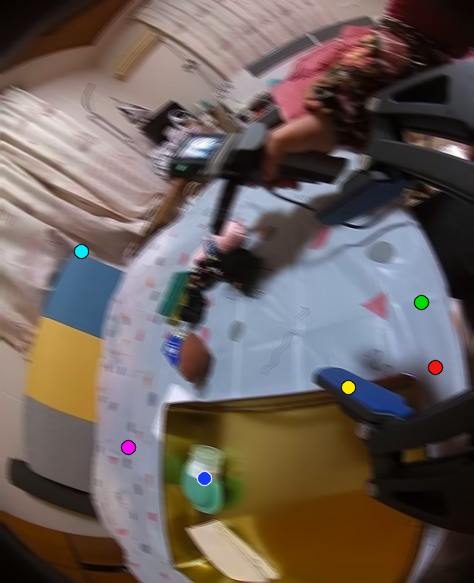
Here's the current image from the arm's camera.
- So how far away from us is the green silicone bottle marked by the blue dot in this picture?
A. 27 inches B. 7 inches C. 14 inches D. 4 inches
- B
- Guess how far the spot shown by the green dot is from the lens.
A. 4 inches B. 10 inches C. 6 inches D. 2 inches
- C
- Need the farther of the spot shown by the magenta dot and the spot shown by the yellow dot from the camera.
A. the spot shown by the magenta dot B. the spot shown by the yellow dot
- A
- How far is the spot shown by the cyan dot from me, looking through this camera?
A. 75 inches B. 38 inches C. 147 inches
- B
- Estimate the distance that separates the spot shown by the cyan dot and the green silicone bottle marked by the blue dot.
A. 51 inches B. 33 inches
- A
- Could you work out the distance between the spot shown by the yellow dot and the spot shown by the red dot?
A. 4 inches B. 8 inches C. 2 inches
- A
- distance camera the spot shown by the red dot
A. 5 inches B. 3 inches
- A
